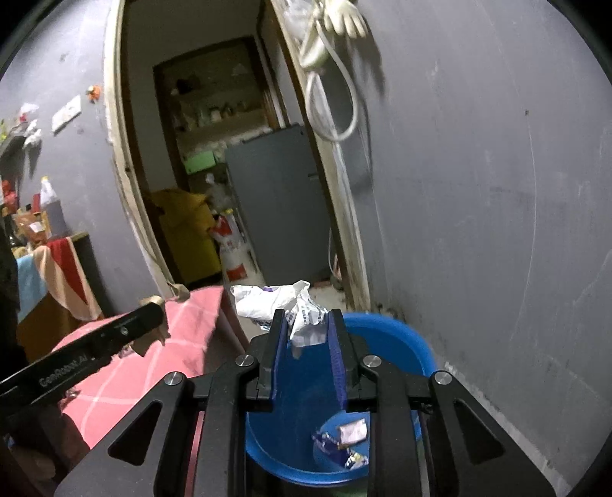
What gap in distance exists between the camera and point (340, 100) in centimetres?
67.2

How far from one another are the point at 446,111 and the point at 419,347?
0.459 m

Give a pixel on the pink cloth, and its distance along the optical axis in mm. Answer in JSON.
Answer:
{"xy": [180, 344], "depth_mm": 264}

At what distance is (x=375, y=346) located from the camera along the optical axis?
0.347 m

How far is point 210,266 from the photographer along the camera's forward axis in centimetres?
168.8

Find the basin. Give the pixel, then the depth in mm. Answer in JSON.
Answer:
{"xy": [390, 337], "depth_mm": 314}

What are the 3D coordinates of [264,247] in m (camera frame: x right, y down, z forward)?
(-0.197, -0.032, 1.163)

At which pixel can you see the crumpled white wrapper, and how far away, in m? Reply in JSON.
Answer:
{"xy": [302, 317], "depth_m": 0.116}

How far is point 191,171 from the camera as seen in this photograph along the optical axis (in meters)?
1.631

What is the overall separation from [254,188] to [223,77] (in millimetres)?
1439

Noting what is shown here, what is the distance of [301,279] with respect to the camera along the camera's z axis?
1281mm

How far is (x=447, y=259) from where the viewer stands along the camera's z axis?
0.539 meters

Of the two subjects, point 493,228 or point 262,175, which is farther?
point 262,175

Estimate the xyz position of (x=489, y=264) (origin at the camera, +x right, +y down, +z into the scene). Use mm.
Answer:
(406, 23, 394)

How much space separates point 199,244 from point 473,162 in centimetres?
167.9

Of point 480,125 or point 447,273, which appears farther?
point 447,273

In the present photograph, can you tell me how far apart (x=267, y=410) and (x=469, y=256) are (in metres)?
0.563

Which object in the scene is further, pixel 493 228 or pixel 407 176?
pixel 407 176

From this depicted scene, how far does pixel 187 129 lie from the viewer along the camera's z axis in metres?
1.626

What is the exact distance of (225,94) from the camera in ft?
5.335
